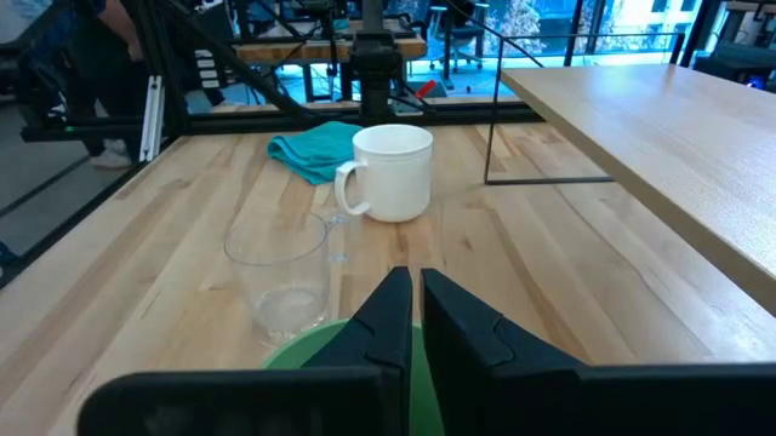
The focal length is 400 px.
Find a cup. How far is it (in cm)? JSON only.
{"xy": [400, 164], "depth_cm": 39.8}
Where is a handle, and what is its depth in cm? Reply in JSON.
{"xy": [346, 168], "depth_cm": 39.2}
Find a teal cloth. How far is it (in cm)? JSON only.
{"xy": [317, 150], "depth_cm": 60.0}
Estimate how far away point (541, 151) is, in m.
0.610
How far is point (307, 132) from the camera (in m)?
0.659
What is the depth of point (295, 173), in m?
0.570
